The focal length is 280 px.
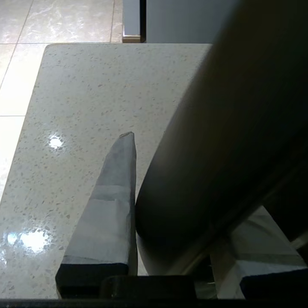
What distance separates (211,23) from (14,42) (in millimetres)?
1297

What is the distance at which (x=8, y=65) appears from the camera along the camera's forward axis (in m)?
1.704

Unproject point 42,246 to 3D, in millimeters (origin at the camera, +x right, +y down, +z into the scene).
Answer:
(-104, 86, 249)

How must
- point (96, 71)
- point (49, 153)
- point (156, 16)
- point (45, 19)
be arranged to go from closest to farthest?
point (49, 153)
point (96, 71)
point (156, 16)
point (45, 19)

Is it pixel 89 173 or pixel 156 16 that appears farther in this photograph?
pixel 156 16

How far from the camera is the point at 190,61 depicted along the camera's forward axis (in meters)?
0.391

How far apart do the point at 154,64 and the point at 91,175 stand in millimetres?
189

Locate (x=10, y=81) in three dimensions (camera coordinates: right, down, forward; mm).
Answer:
(-863, -437, 1617)

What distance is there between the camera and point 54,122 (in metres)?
0.329

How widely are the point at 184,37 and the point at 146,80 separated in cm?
147.9

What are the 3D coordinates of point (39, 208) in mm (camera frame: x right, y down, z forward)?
(-115, 55, 270)

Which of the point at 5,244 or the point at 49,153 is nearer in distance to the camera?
the point at 5,244

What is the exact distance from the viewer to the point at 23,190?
0.918 ft

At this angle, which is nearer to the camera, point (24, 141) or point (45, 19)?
point (24, 141)

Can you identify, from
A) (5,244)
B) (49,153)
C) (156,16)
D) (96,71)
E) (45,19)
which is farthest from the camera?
(45,19)

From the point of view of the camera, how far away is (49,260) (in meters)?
0.242

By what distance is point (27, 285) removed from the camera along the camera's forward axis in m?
0.230

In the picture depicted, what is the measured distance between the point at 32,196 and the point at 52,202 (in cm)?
2.2

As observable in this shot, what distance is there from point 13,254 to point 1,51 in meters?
1.950

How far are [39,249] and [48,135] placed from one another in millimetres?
132

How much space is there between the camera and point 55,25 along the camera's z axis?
1.973 m

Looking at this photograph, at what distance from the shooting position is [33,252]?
24.6cm

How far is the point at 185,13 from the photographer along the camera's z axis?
5.075 ft
